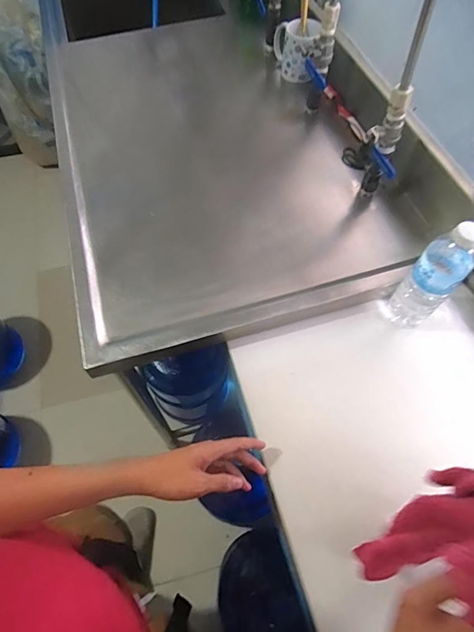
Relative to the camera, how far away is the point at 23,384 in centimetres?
154.1

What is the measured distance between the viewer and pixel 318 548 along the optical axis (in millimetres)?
534

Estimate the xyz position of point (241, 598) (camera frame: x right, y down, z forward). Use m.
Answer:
(0.007, 0.604, 0.909)

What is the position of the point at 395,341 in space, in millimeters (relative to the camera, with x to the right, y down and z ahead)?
(254, 39, 669)

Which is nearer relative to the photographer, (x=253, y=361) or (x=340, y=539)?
(x=340, y=539)

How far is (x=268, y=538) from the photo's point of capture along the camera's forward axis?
0.954 meters

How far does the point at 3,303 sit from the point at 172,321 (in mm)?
1352

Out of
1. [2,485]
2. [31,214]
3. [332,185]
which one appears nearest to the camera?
[2,485]

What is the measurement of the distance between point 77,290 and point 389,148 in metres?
0.560

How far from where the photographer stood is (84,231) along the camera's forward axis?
2.288ft

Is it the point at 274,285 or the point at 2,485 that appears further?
the point at 274,285

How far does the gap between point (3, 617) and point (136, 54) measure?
3.711 feet

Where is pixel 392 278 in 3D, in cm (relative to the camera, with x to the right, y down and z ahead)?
(25.3, -6.3, 66.9)

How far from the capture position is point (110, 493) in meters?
0.455

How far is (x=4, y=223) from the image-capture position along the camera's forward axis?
6.094 ft

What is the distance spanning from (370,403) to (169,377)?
65.7cm

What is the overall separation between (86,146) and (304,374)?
0.663 meters

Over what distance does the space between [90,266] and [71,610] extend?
1.496ft

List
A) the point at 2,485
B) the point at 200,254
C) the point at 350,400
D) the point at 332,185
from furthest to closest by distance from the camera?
the point at 332,185
the point at 200,254
the point at 350,400
the point at 2,485

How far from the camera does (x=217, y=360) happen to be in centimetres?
110.2

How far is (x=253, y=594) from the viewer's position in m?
0.904

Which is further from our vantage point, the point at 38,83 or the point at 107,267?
the point at 38,83

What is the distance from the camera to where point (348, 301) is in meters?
0.684
